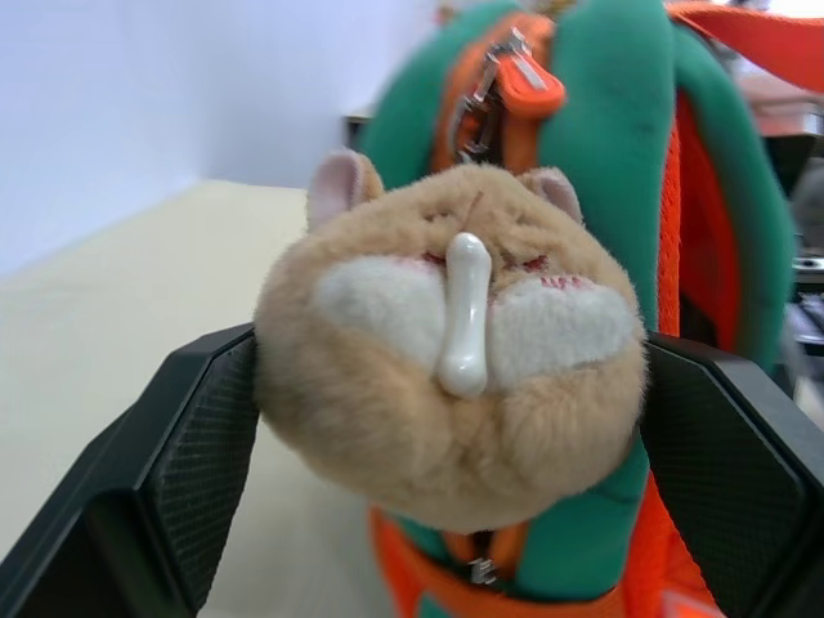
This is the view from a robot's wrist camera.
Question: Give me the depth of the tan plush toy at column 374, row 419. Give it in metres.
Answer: About 0.075 m.

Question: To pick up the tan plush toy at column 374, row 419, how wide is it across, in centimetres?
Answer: Something like 6.6 cm.

